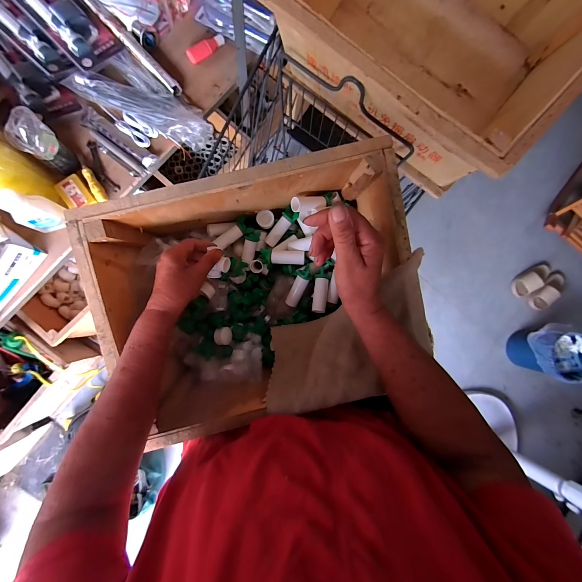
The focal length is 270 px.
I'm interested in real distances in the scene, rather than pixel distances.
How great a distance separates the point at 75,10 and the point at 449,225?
1783 millimetres

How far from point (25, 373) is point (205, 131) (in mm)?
996

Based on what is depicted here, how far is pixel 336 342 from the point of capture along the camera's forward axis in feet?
1.238

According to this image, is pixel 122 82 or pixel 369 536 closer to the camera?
pixel 369 536

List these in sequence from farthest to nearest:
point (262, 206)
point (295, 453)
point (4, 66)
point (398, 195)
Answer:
1. point (4, 66)
2. point (262, 206)
3. point (398, 195)
4. point (295, 453)

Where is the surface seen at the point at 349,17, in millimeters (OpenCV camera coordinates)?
(119, -555, 554)

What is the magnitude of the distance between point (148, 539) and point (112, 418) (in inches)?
4.44

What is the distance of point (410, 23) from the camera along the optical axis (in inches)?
21.26

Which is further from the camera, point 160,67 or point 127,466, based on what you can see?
point 160,67

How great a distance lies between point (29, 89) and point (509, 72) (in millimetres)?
1131

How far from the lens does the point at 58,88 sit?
2.448 feet

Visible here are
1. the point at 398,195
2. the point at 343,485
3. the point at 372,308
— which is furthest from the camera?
the point at 398,195

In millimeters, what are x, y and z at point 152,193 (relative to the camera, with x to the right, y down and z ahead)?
(-165, -116, 325)

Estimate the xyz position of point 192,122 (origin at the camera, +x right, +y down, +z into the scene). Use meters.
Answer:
(-0.279, -0.475, 0.769)

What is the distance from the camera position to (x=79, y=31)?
733 mm

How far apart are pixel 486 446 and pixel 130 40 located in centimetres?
120.0

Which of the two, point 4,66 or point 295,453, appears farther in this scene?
point 4,66

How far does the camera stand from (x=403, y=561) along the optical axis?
180 millimetres

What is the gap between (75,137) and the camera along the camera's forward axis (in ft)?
2.496

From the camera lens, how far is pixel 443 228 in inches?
62.05

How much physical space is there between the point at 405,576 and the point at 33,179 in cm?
98.4

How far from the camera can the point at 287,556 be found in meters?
0.186

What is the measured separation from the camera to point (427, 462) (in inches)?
10.64
